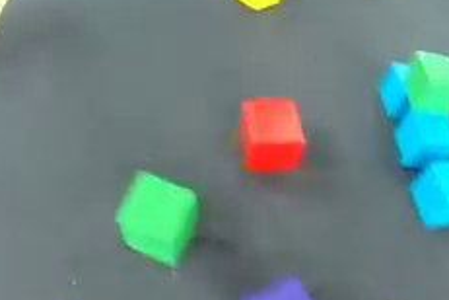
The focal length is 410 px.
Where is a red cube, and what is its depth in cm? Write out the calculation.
Pixel: (273, 133)
Endpoints: (274, 98), (274, 172)
Size in pixels = 172 - 98 = 74 px
Physical size ≈ 4.4 cm
Depth = focal length * physical size / size in pixels = 410 * 4.4 / 74 = 24.4 cm
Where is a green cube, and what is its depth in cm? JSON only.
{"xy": [436, 78], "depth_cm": 23.0}
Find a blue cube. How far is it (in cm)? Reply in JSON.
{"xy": [446, 189], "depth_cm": 21.9}
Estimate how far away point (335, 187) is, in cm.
24.6
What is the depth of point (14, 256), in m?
0.20
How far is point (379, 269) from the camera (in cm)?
21.9
